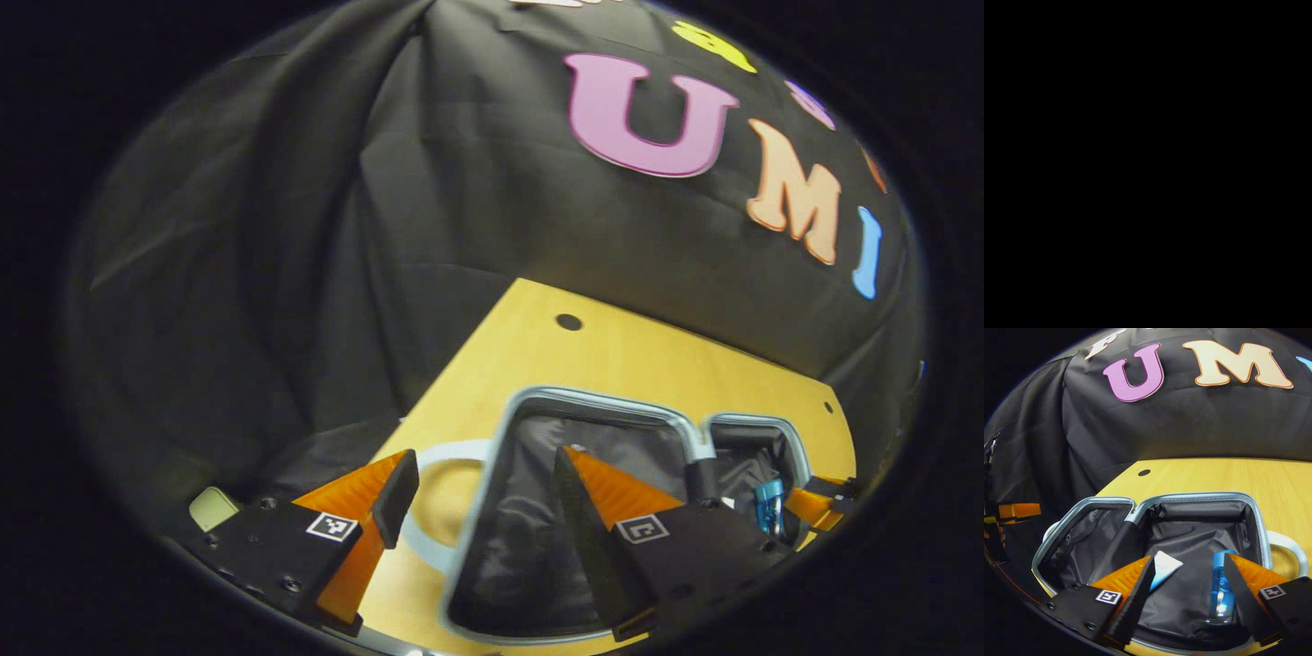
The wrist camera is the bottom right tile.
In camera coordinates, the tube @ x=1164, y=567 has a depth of 22.7 cm.
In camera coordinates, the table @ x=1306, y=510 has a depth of 19.6 cm.
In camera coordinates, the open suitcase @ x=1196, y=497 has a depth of 27.1 cm.
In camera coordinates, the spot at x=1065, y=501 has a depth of 75.1 cm.
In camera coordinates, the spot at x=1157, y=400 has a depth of 47.6 cm.
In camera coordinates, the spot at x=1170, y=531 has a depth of 30.0 cm.
